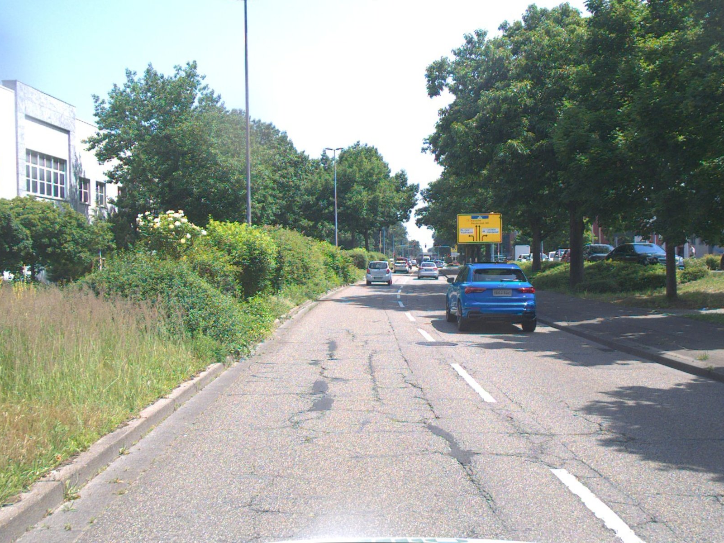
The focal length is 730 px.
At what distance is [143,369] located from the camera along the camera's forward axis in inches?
305

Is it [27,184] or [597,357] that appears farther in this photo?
[27,184]

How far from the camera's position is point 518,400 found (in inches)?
326

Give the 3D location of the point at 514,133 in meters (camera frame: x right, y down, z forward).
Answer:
(5.28, -4.56, 25.28)

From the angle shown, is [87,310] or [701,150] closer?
[87,310]

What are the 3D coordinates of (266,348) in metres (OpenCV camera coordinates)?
(-1.68, 1.29, 12.91)

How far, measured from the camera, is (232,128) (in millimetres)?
62569

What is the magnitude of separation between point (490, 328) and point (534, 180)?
1858cm

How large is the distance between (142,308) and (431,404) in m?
3.79

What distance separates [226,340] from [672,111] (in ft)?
35.5

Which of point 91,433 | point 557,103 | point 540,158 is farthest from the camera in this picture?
point 540,158

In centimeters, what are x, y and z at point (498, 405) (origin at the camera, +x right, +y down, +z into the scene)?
(150, 140, 800)

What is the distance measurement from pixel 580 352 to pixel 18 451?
10287 millimetres

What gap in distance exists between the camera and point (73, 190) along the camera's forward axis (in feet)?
188

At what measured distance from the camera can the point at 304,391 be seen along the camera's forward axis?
8.62 meters

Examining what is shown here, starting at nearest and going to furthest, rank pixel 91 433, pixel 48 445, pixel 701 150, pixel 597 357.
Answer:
pixel 48 445 → pixel 91 433 → pixel 597 357 → pixel 701 150

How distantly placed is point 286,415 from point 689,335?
959 centimetres

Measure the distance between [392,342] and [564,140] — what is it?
991 cm

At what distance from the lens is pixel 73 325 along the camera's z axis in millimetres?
7360

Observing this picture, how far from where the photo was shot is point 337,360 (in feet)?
37.8

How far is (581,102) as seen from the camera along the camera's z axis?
2334cm

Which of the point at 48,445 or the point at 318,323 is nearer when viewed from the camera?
the point at 48,445

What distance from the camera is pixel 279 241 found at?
2483 cm
